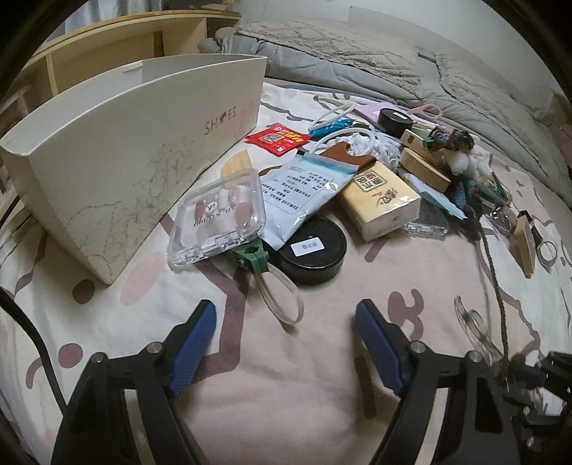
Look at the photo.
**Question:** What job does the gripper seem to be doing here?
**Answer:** Sorting or picking up small items

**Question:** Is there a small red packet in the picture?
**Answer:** Yes, there is a small red packet in the picture.

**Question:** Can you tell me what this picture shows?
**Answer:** A dark gripper reaches toward a pile of small household items on a patterned cloth, with a large white box on the left and grey bedding behind.

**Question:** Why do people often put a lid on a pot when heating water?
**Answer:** A lid keeps the heat in, so the water boils faster.

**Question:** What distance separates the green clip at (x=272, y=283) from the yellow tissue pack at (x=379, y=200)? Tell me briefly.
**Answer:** Best guess: 102 millimetres.

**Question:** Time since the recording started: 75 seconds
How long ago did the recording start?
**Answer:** The recording started 75 seconds ago.

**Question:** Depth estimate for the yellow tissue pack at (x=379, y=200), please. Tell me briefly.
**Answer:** 157 millimetres or so.

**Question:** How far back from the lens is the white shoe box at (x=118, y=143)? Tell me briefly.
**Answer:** 94 millimetres, roughly.

